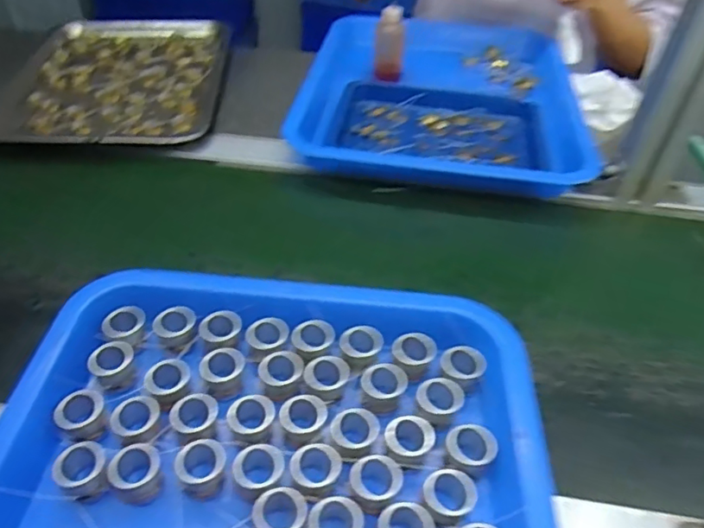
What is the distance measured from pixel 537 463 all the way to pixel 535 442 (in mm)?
12

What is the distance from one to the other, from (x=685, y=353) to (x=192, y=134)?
46.2 centimetres

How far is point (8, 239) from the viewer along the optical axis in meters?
0.470

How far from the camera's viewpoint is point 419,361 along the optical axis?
36.3 cm

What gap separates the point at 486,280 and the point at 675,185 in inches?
9.04

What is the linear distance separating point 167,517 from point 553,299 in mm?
316

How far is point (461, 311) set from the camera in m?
0.378

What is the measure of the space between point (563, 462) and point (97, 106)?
560 mm

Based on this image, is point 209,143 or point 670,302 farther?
point 209,143

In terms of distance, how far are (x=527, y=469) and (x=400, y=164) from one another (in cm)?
32.6

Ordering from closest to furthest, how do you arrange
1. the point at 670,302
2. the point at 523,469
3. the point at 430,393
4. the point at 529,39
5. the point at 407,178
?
the point at 523,469 < the point at 430,393 < the point at 670,302 < the point at 407,178 < the point at 529,39

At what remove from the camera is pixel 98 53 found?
703 millimetres

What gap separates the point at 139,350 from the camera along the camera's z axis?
0.370 m

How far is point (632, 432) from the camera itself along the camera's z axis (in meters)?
0.370

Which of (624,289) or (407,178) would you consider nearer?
(624,289)

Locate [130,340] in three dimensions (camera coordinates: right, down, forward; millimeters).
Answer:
(-147, 50, 364)

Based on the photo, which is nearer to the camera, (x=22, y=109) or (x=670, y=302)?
(x=670, y=302)

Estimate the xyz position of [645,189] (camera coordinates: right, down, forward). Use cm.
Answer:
(26.8, -6.8, 53.1)

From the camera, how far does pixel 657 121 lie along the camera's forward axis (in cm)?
48.6

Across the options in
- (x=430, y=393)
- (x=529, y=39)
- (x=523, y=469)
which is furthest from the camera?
(x=529, y=39)

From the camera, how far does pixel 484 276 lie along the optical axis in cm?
46.5

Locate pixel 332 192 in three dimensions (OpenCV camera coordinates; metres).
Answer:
(-0.020, -0.068, 0.532)

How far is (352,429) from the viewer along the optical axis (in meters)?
0.333
